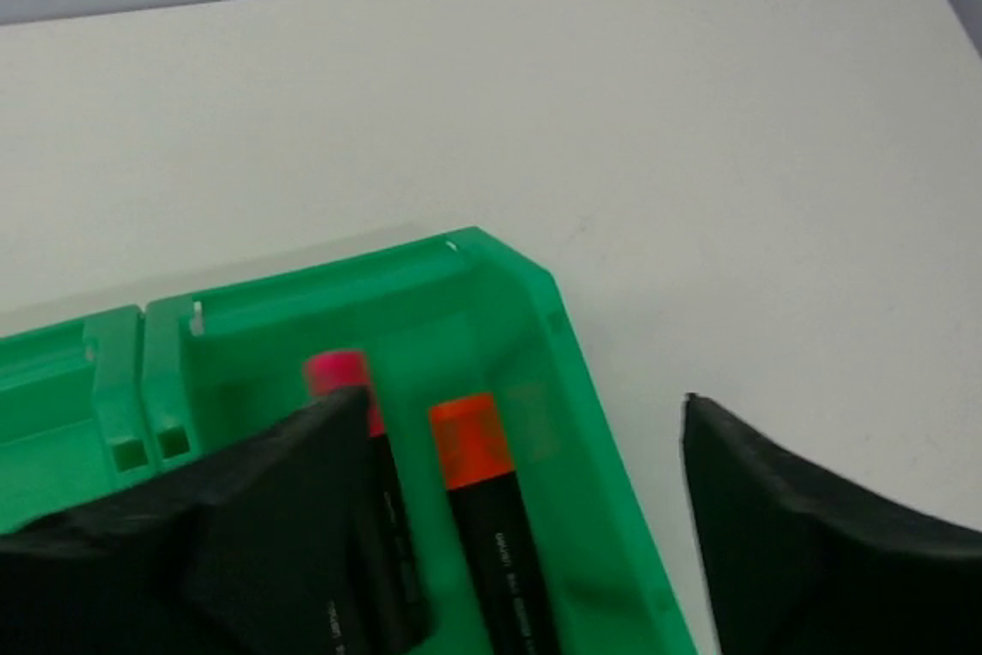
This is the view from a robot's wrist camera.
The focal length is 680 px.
What is the lateral distance, with direction, from the gripper tips to the pink-capped marker at pixel (386, 576)? A rough figure will do.
0.05 m to the left.
Would the pink cap remain out ahead of the end effector after it moves 0.03 m forward? True or false?
True.
Looking at this photo, what's the depth of the pink-capped marker at pixel (386, 576)? A rough figure will do.
0.23 m.
Tell me the sideways offset of the pink cap relative to the end effector. A rough figure will do.
0.07 m to the left.
